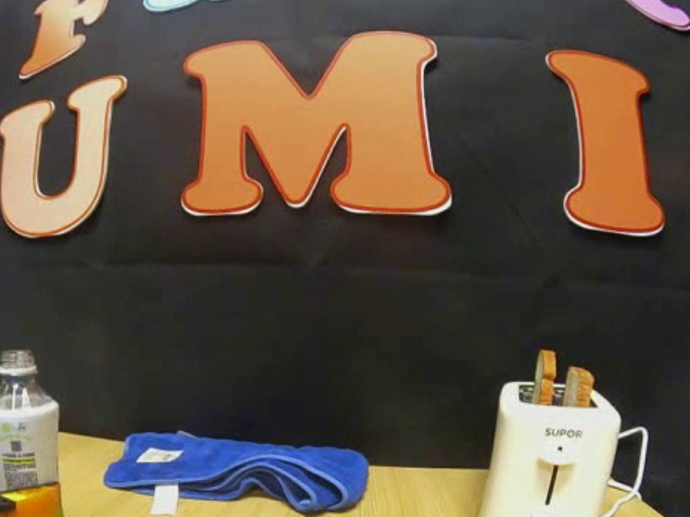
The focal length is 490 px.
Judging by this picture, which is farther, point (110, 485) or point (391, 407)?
point (391, 407)

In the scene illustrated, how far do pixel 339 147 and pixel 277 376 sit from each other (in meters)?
0.357

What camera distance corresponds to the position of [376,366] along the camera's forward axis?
0.599 m

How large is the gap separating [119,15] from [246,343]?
0.734 meters

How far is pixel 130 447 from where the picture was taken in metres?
0.575

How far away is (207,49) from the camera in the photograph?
2.202ft

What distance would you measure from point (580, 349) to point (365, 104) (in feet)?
1.473

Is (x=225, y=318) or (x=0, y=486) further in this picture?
(x=225, y=318)

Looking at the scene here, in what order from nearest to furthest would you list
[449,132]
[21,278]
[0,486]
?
[0,486]
[449,132]
[21,278]

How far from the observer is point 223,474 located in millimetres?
494

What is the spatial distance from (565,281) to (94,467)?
2.289 ft

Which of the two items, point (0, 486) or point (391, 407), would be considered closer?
point (0, 486)

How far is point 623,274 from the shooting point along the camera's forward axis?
0.545 metres

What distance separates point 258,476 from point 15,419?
326 millimetres

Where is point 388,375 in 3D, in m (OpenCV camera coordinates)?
(0.060, 0.167, 0.597)

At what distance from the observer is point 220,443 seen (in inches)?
23.78

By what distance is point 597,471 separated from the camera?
13.60 inches

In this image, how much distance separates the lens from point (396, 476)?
0.581 metres

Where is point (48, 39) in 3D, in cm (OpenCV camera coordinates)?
(-55.0, -56.2, 75.2)

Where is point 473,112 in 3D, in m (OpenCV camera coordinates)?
(0.175, -0.223, 0.590)

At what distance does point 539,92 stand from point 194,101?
48.5cm

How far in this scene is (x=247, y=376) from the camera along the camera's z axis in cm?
61.9

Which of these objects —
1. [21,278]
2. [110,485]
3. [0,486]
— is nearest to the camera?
[0,486]
